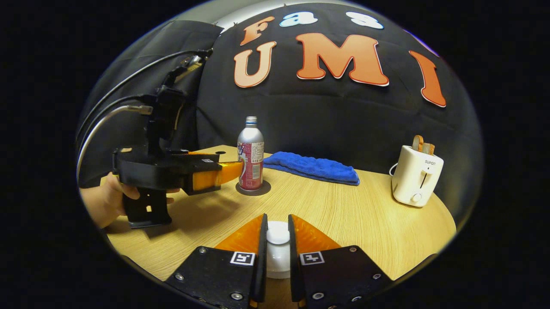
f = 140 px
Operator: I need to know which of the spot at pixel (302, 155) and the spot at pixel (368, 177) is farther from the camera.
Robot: the spot at pixel (302, 155)
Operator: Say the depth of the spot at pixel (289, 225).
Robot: approximately 12.4 centimeters
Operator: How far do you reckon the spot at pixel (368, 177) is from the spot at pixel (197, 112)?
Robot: approximately 123.8 centimeters
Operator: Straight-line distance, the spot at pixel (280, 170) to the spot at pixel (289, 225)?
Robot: approximately 38.2 centimeters
